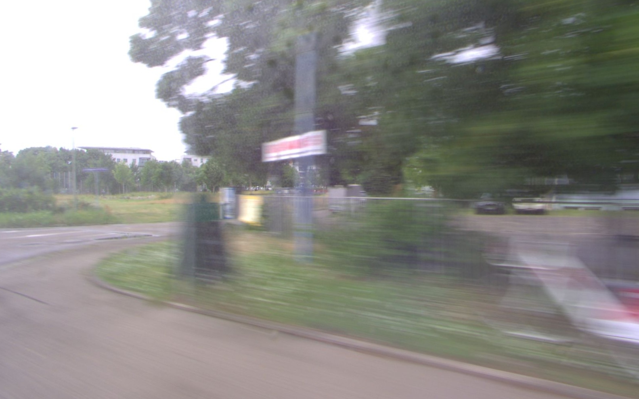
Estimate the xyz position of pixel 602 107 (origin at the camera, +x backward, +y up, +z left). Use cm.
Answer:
(-323, 74, -238)

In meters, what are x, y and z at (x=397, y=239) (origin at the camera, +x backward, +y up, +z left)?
(-6.51, -0.64, -1.28)

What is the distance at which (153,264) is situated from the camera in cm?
694

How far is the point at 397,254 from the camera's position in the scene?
6022mm

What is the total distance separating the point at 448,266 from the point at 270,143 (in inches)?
243

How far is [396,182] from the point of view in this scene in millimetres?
23962

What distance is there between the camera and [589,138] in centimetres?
287

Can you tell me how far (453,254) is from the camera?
5905 mm

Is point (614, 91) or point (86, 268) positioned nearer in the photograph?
point (614, 91)

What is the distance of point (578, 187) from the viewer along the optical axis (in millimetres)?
4108

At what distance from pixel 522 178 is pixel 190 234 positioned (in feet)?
12.3

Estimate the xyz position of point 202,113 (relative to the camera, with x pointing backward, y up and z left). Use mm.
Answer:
(-12151, 2511, 3534)

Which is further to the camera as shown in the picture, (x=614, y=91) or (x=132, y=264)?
(x=132, y=264)

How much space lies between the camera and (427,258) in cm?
611

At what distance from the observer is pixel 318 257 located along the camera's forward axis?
260 inches

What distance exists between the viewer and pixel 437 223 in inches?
221

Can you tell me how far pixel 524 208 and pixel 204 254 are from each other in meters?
3.65

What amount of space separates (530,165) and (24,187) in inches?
1063

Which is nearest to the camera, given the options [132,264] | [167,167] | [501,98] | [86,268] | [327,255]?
[501,98]

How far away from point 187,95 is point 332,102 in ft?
13.2

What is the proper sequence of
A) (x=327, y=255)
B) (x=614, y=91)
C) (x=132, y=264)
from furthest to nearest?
(x=132, y=264) → (x=327, y=255) → (x=614, y=91)

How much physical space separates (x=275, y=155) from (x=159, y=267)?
410 centimetres

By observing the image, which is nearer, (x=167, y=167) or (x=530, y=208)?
(x=530, y=208)
